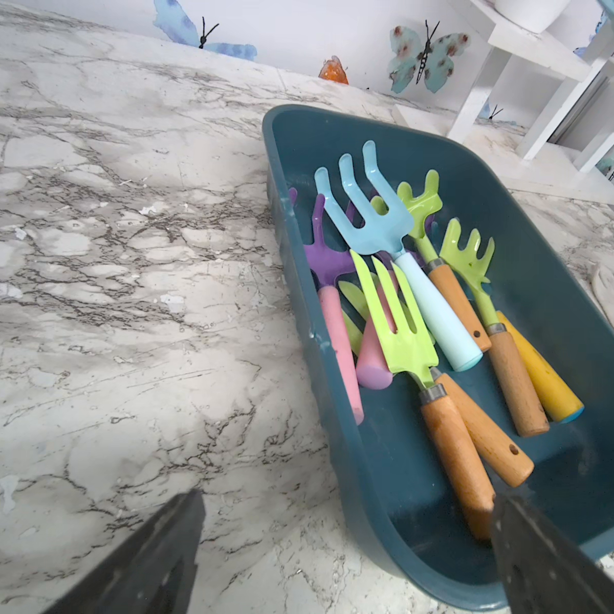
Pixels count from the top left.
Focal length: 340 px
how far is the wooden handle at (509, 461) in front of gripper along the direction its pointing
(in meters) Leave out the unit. 0.087
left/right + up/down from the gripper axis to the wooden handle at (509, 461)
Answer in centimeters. 10.0 to the right, 8.3 down
